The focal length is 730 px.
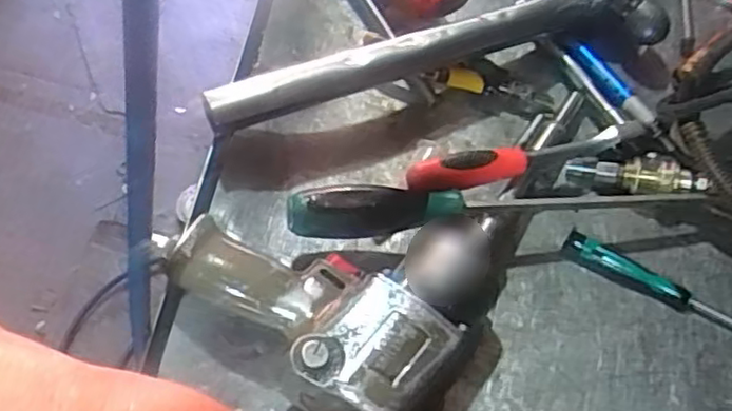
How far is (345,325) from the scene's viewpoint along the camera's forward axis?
1.348 ft

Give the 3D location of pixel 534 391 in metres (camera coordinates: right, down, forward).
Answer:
(0.105, 0.117, 0.470)

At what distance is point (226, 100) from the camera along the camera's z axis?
484mm

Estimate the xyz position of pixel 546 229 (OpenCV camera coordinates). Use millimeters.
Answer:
(128, 17, 531)

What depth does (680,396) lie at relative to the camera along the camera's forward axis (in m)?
0.477

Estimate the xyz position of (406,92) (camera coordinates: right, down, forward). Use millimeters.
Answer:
(32, -91, 579)

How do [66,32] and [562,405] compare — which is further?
[66,32]

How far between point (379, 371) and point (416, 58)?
0.247 m

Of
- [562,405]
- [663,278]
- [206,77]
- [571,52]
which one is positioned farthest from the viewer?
[206,77]

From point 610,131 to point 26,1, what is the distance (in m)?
1.553

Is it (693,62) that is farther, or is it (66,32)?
(66,32)

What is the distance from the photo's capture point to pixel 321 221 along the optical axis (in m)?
0.463

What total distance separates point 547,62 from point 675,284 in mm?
208

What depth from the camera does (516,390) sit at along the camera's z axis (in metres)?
0.470

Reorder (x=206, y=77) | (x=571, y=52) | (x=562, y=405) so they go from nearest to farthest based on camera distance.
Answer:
(x=562, y=405) < (x=571, y=52) < (x=206, y=77)

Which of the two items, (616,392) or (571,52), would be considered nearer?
(616,392)

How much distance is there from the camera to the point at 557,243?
1.740ft

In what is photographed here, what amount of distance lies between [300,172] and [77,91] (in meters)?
1.204

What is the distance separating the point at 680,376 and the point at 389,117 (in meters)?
0.271

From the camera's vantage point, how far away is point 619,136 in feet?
1.803

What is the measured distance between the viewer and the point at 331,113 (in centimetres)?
57.0

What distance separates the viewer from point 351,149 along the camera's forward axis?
557mm

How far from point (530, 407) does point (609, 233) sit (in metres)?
0.148
